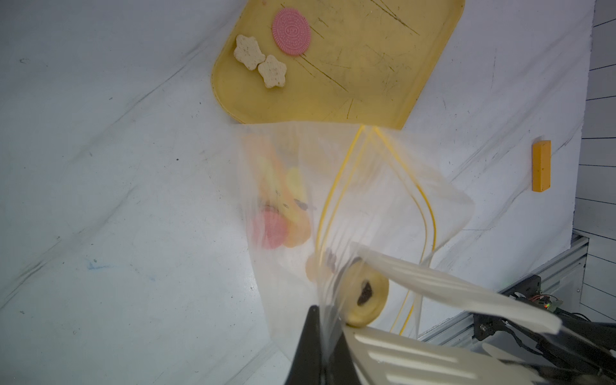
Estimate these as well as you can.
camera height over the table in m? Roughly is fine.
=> around 0.26 m
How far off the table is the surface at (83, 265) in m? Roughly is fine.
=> around 0.00 m
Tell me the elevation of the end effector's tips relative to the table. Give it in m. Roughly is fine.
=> around 0.18 m
